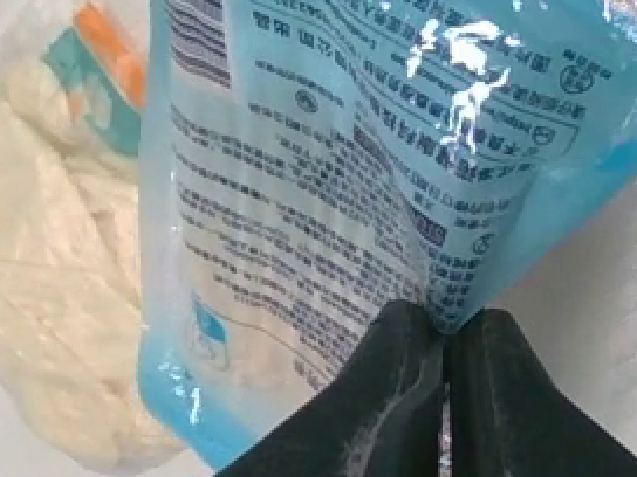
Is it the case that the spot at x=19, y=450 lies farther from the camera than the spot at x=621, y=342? yes
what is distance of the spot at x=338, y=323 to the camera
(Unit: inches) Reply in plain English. The camera is 6.1 in from the spot at x=338, y=323.
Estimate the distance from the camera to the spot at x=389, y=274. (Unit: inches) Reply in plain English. That's 5.5 in.
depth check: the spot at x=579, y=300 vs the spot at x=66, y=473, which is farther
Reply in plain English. It would be the spot at x=66, y=473.
